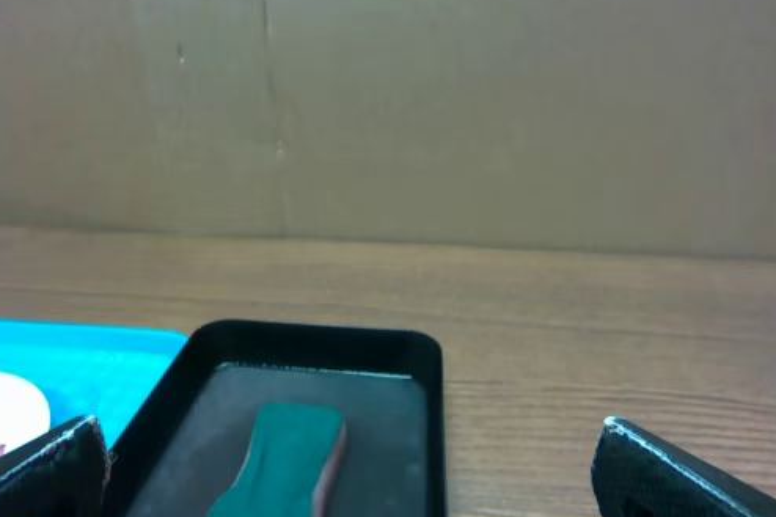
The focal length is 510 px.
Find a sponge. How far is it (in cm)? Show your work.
Location: (269, 509)
Opposite edges: (242, 466), (328, 491)
Apparent size = √((328 - 242)² + (491 - 466)²) = 90 px
Physical size ≈ 5.0 cm
Distance = focal length × physical size / apparent size = 510 × 5.0 / 90 = 28.3 cm
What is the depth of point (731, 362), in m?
0.405
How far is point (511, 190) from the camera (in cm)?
58.2
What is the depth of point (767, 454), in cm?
32.1
